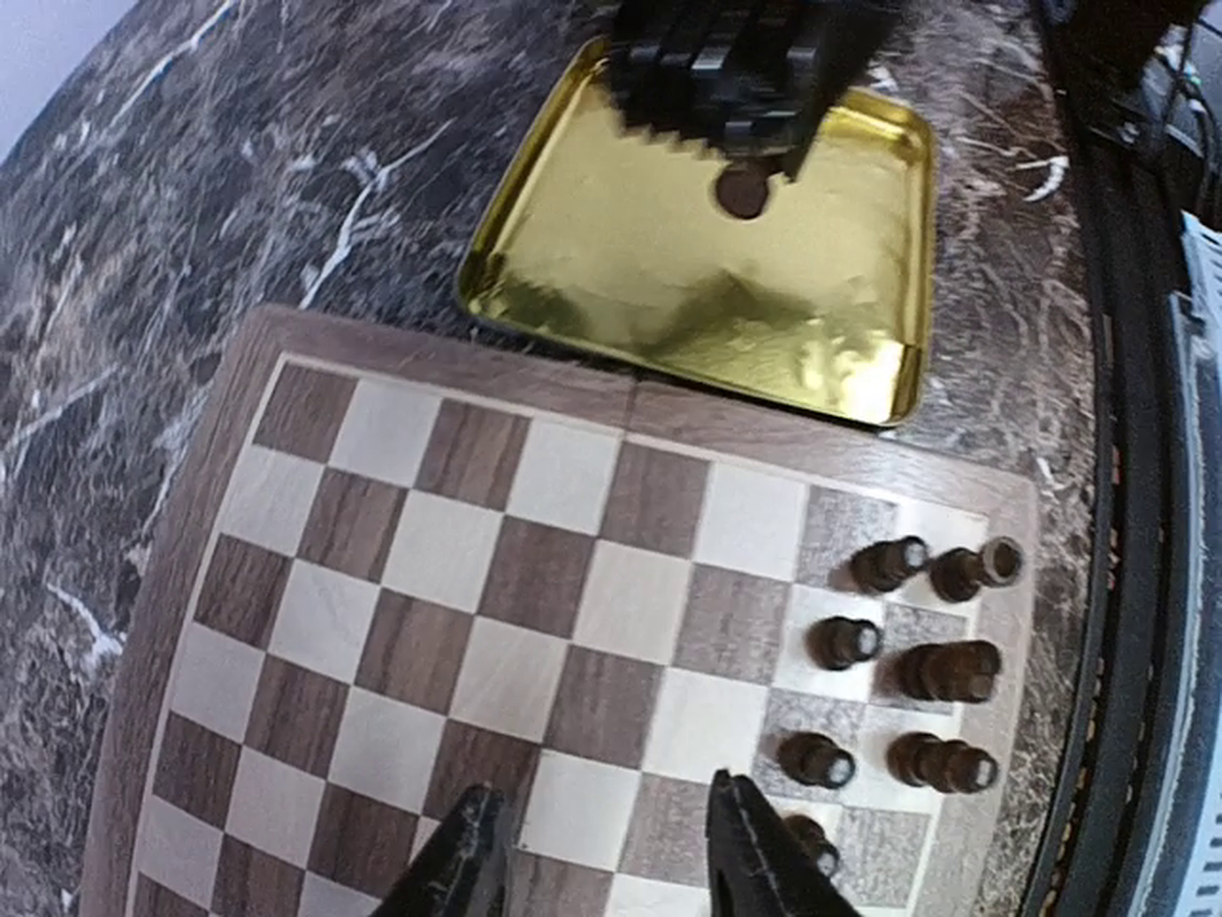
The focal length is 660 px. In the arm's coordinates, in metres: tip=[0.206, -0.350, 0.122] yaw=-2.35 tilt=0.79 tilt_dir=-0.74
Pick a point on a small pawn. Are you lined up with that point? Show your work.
Small pawn: pixel (923, 759)
Going straight down, the gripper lands at: (621, 763)
Gap right in the picture ≈ 0.083 m
Gap up in the picture ≈ -0.005 m
Picture right, in the arm's axes = (cos(yaw), sin(yaw)) = (cos(-2.35), sin(-2.35)) = (-0.703, -0.711)
Picture up, in the arm's axes = (-sin(yaw), cos(yaw)) = (0.711, -0.703)
Move = gap right × picture right + gap up × picture up = 0.083 × (-0.703, -0.711) + (-0.005) × (0.711, -0.703) = (-0.062, -0.055) m
Target = tip + move = (0.206, -0.350) + (-0.062, -0.055) = (0.144, -0.405) m
Distance to move = √((-0.062)² + (-0.055)²) = 0.083 m
Lined up (within 0.02 m)? 0.083 ≥ 0.02, so no
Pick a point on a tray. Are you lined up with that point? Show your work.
Tray: pixel (608, 253)
Going straight down, the gripper lands at: (621, 763)
Gap right in the picture ≈ 0.000 m
Gap up in the picture ≈ 0.181 m
Picture right, in the arm's axes = (cos(yaw), sin(yaw)) = (cos(-2.35), sin(-2.35)) = (-0.703, -0.711)
Picture up, in the arm's axes = (-sin(yaw), cos(yaw)) = (0.711, -0.703)
Move = gap right × picture right + gap up × picture up = 0.000 × (-0.703, -0.711) + 0.181 × (0.711, -0.703) = (0.129, -0.127) m
Target = tip + move = (0.206, -0.350) + (0.129, -0.127) = (0.335, -0.477) m
Distance to move = √(0.129² + (-0.127)²) = 0.181 m
Lined up (within 0.02 m)? 0.181 ≥ 0.02, so no
